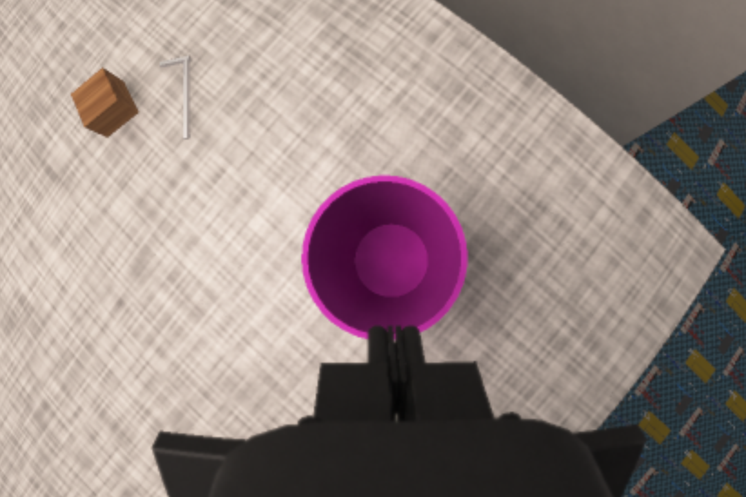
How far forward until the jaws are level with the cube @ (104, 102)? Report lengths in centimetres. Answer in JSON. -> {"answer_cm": 22.1}
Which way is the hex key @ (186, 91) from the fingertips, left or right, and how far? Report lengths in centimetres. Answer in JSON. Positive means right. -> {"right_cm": -14.4}
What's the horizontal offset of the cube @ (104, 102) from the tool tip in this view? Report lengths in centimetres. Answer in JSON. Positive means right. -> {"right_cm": -20.1}
